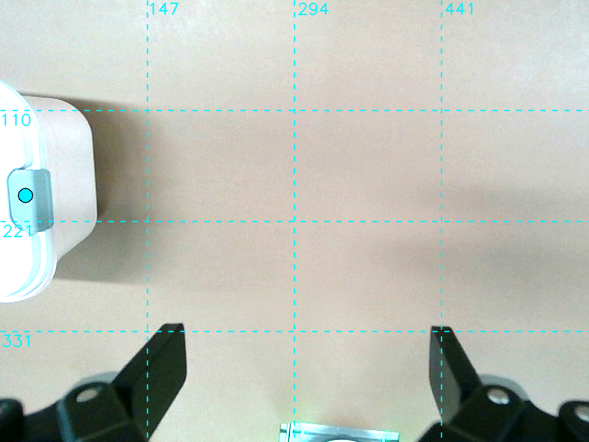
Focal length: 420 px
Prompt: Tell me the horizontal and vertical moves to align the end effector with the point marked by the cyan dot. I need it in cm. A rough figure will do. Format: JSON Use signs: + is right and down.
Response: {"right_cm": -30, "down_cm": -2}

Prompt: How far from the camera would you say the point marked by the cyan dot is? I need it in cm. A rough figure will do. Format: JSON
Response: {"value_cm": 41}

